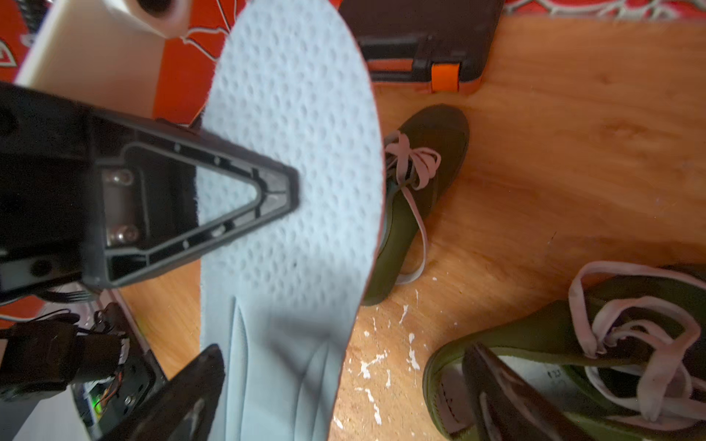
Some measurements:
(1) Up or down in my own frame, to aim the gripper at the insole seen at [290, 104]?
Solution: Up
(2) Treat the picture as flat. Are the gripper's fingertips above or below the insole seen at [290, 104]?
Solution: Below
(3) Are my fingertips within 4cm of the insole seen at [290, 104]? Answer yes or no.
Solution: No
